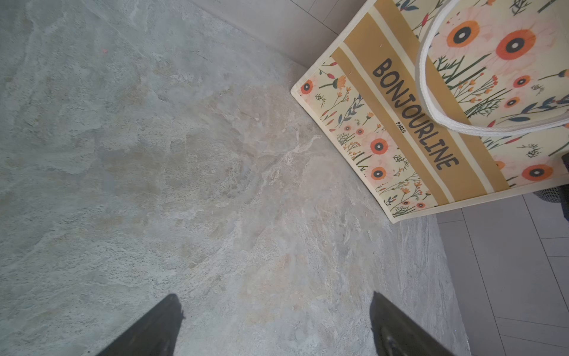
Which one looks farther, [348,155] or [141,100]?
[348,155]

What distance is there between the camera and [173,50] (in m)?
0.284

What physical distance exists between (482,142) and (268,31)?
415mm

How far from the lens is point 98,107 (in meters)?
0.219

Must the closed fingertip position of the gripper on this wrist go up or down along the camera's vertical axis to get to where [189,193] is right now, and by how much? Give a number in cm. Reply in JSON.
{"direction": "up", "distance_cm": 4.2}

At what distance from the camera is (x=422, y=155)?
0.367m

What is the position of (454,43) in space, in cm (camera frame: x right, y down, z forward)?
(23.8, -18.0, 26.5)

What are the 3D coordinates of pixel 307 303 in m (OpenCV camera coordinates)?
(0.044, 0.160, 0.289)

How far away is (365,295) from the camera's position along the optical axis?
13.82 inches

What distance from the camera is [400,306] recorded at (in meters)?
0.391

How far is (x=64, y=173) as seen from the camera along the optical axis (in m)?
0.191

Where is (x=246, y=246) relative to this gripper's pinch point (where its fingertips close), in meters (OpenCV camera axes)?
(-0.041, 0.024, 0.169)

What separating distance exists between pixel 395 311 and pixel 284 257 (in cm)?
22.3

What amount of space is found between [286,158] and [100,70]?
258mm

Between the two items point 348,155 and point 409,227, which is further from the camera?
point 409,227

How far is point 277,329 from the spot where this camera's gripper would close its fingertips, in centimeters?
20.3

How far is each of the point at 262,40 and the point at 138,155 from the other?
310mm

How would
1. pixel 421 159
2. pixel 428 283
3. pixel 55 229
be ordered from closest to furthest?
pixel 55 229 < pixel 421 159 < pixel 428 283

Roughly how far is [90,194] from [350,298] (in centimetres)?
37.6

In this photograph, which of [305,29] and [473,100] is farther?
[305,29]

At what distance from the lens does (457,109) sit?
0.304 m

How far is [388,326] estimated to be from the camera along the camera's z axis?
0.247ft

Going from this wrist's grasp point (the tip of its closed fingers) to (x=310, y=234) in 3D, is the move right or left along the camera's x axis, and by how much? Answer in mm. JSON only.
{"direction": "right", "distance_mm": 55}

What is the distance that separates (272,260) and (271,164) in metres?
0.136

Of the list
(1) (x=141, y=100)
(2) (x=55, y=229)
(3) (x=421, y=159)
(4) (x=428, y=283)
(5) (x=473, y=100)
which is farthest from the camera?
(4) (x=428, y=283)

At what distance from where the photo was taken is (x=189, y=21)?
1.018ft

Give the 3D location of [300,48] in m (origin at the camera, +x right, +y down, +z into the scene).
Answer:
(0.050, -0.276, 0.422)
